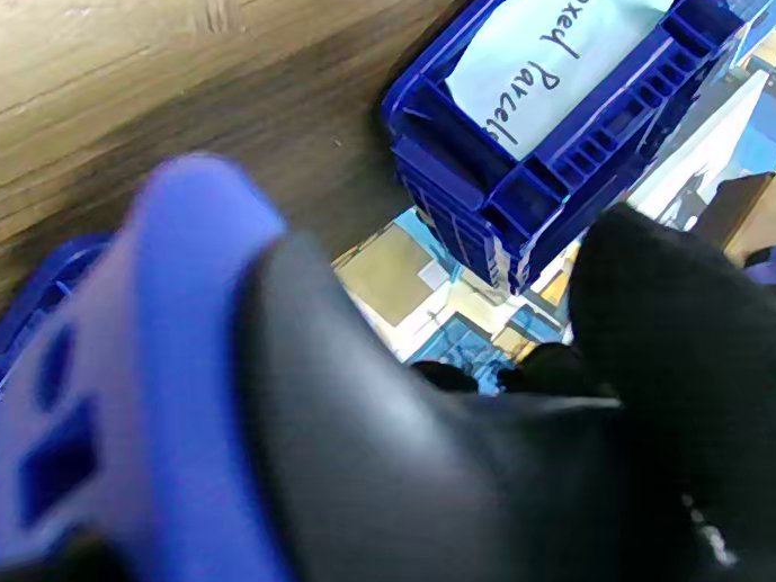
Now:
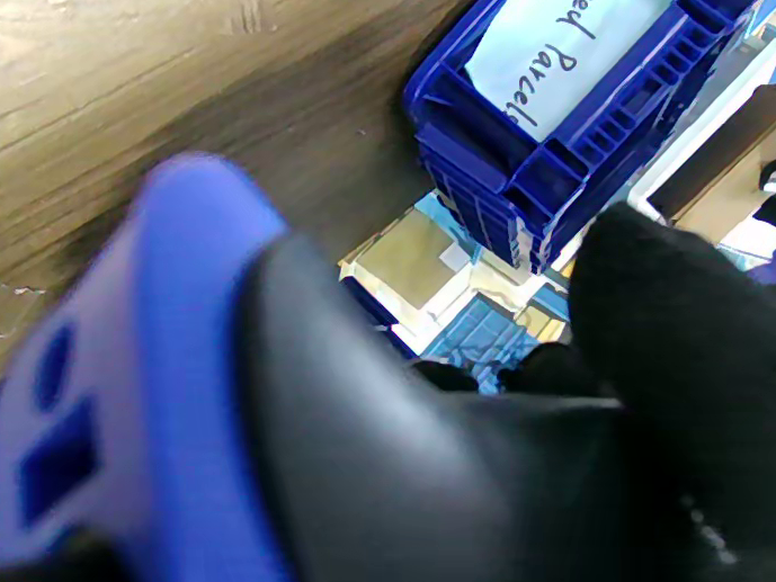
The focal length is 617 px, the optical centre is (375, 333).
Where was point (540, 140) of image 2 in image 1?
[519, 158]
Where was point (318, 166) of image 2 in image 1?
[291, 176]
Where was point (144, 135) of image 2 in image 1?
[98, 135]
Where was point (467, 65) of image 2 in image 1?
[448, 80]
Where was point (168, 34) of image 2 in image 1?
[124, 28]
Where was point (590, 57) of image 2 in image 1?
[573, 77]
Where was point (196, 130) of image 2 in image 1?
[156, 132]
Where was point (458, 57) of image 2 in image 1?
[439, 71]
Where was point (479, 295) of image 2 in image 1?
[456, 314]
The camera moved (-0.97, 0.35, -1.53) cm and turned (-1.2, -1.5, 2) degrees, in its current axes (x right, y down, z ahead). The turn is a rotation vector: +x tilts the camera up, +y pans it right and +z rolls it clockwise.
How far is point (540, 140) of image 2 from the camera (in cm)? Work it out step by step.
In image 1: (519, 158)
Lens distortion: small
Without the rotation = (519, 158) rotated by (1.2, 1.5, -2) degrees = (531, 138)
Shift in x = 531 − 540 = -9 px, too small to triangulate
Depth by eye ≈ 40.3 cm
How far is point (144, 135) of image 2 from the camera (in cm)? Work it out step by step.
In image 1: (98, 135)
Lens distortion: small
Without the rotation = (98, 135) rotated by (1.2, 1.5, -2) degrees = (108, 133)
Shift in x = 108 − 144 = -36 px
Pixels from centre = 108 − 375 = -267 px
Depth = (focal length × move right − pixels from centre × move ahead) ÷ shift = (617 × (-0.97) − (-267) × (-1.53)) ÷ (-36) = (-598.49 − 408.51) ÷ (-36) = -1007 ÷ (-36) = 28.0 cm
